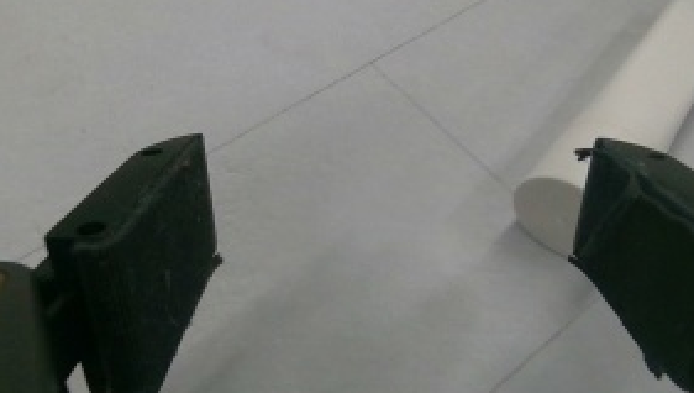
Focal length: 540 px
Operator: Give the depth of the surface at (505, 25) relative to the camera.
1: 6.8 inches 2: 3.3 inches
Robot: 1
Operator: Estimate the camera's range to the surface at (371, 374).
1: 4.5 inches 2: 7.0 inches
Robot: 1
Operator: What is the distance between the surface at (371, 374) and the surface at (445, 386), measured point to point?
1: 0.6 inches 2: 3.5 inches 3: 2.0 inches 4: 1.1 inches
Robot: 1
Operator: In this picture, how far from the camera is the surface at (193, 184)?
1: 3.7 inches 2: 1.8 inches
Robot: 1
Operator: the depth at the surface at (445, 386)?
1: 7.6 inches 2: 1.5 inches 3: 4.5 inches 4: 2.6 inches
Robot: 3
